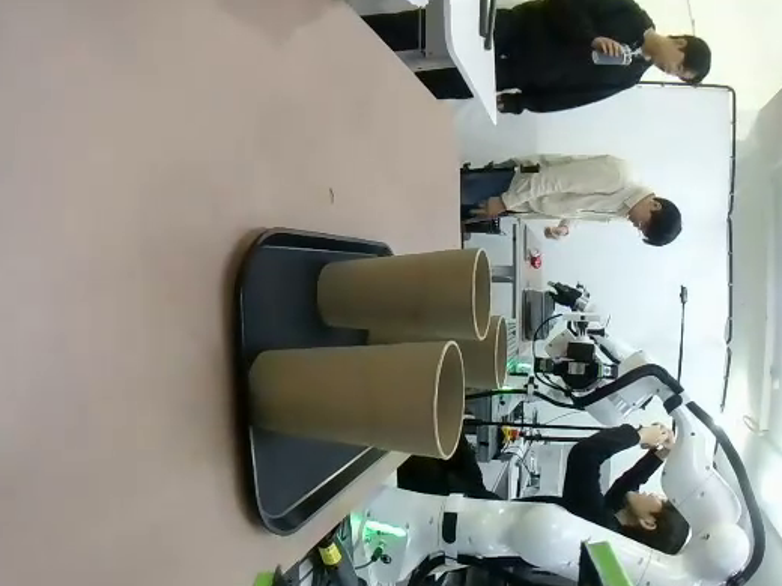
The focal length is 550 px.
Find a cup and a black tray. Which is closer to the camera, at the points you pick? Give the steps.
Cup: at (381, 397), depth ≈ 36.8 cm
Black tray: at (294, 474), depth ≈ 47.8 cm
Compare the depths: 36.8 < 47.8
Closer to the camera: cup
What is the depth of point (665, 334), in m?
3.267
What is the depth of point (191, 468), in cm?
34.5
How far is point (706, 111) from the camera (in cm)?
291.4
